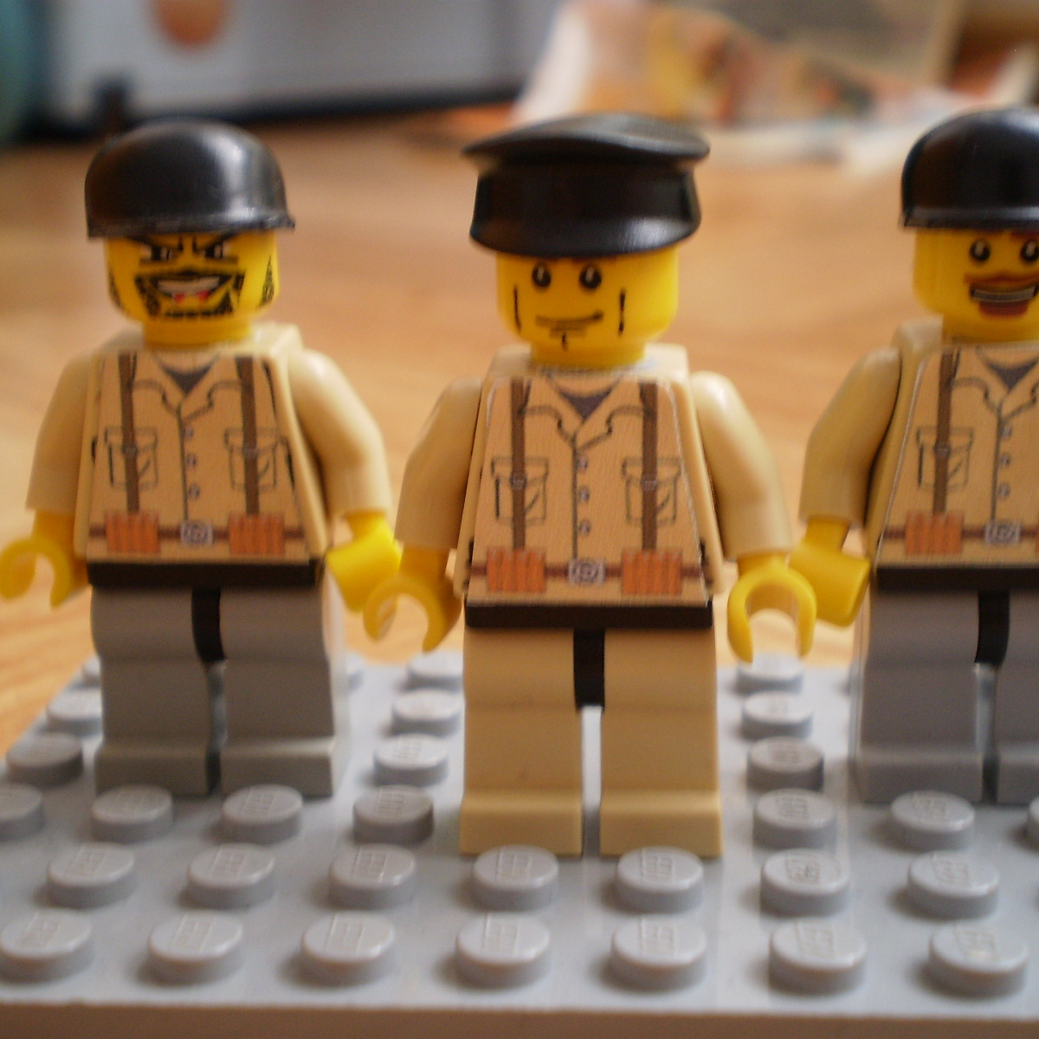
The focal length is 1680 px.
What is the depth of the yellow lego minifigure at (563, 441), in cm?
9.5
